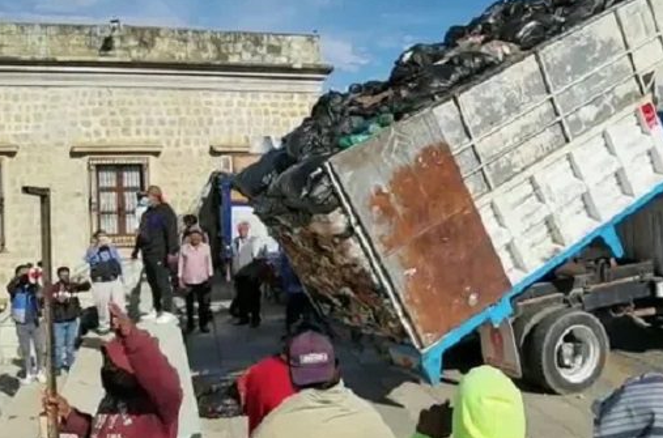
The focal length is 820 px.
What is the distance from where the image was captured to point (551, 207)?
24.2ft

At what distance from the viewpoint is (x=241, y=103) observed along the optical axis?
1990cm

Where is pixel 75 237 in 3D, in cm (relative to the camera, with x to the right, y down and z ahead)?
(-588, 42, 1893)

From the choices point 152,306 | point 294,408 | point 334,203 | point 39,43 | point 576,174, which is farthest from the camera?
point 39,43

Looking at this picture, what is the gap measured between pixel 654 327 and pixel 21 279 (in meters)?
8.64

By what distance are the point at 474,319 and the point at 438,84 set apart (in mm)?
2015

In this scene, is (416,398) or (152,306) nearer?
(416,398)

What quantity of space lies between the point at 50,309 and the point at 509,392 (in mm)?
2026

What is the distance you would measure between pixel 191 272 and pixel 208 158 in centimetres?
908

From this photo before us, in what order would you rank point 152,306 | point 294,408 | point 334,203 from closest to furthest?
1. point 294,408
2. point 334,203
3. point 152,306

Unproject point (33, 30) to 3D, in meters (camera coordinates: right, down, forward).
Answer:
(-6.81, -4.30, 18.89)

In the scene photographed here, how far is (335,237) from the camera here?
6519 millimetres

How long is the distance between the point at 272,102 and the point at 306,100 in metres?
0.87

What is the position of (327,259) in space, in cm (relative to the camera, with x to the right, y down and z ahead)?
(-3, 35, 704)

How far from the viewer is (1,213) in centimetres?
1876

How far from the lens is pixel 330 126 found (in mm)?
7315

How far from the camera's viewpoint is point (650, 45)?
7796mm

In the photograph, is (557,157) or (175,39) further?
(175,39)

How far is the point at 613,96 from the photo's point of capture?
301 inches

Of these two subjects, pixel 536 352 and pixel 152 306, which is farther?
pixel 152 306

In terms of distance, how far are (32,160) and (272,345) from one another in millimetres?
10432

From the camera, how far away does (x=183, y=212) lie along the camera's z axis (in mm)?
19507

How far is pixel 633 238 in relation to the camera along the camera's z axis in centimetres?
956
